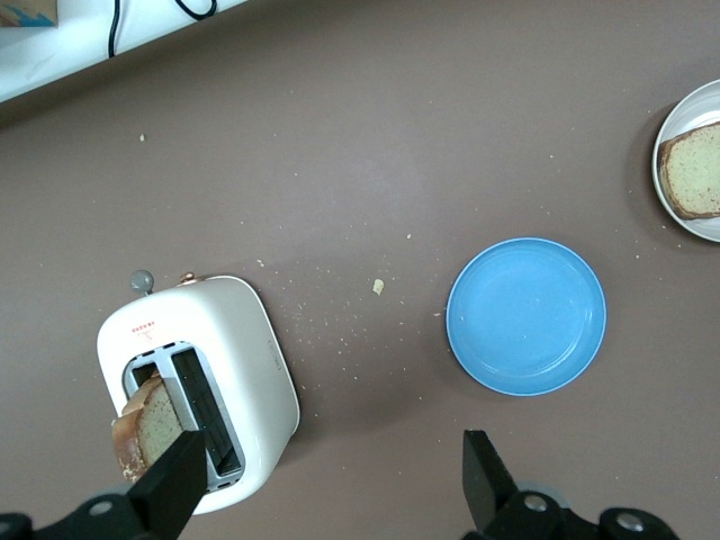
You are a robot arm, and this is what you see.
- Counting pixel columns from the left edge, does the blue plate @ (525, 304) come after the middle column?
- Yes.
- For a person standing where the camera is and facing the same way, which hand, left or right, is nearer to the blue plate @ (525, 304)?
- Right.
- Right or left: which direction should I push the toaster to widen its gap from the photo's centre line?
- Left.
